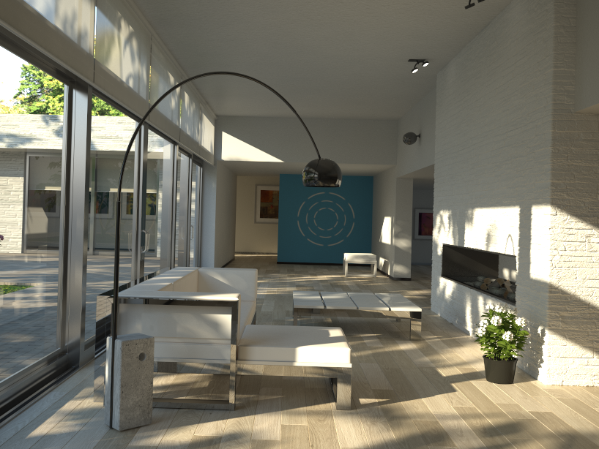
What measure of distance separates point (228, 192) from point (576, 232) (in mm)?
10874

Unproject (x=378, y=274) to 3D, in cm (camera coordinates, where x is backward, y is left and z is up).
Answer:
(-1363, -164, -104)

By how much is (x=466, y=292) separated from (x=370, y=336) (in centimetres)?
115

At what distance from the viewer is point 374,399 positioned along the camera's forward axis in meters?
4.18

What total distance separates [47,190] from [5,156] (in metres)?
0.68

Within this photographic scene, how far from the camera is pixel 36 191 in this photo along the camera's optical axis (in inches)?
162

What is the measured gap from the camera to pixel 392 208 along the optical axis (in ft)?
41.8

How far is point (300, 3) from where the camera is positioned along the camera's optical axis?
5726 mm

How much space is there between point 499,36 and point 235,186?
1133 centimetres

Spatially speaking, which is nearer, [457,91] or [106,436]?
[106,436]

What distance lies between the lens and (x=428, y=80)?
345 inches

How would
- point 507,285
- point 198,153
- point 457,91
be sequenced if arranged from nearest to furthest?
point 507,285
point 457,91
point 198,153

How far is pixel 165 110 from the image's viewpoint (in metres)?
7.48

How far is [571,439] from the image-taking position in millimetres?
3536

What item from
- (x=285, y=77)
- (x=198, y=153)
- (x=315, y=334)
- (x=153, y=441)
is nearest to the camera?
(x=153, y=441)

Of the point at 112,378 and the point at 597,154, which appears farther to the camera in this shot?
the point at 597,154

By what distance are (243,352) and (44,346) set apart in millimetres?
1454

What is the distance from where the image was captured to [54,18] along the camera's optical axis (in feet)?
12.8

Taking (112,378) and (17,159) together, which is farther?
(17,159)

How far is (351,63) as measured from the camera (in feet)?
26.1

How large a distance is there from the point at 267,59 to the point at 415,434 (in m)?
5.39

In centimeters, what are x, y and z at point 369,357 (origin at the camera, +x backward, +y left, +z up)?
(-545, -58, -110)

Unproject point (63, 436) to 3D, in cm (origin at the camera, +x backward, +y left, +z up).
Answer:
(-328, 120, -108)
